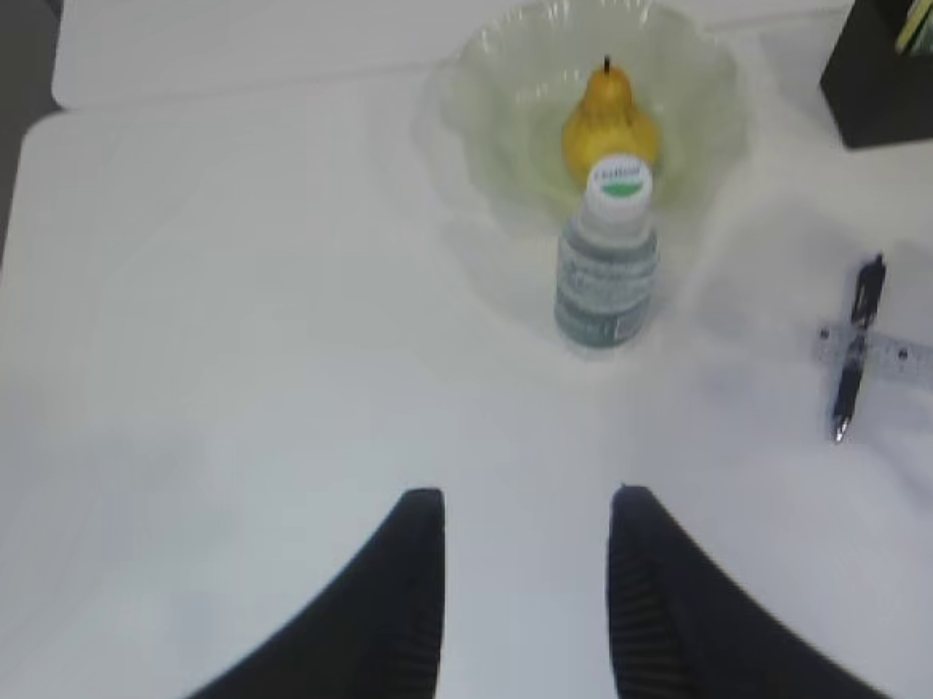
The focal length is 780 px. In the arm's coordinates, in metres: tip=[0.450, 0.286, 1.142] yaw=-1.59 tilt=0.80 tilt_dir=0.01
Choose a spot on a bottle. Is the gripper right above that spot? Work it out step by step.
Bottle: pixel (608, 256)
Where the gripper would land: (530, 664)
Gap right in the picture: about 0.042 m
Gap up in the picture: about 0.197 m
Picture right, in the arm's axes = (cos(yaw), sin(yaw)) = (cos(-1.59), sin(-1.59)) = (-0.019, -1.000)
Picture up, in the arm's axes = (-sin(yaw), cos(yaw)) = (1.000, -0.019)
Move = gap right * picture right + gap up * picture up = 0.042 * (-0.019, -1.000) + 0.197 * (1.000, -0.019) = (0.196, -0.046) m
Target = tip + move = (0.450, 0.286) + (0.196, -0.046) = (0.646, 0.240) m
Length of the move = sqrt(0.196^2 + (-0.046)^2) = 0.201 m
Lined up (within 0.02 m)? 0.201 >= 0.02, so no
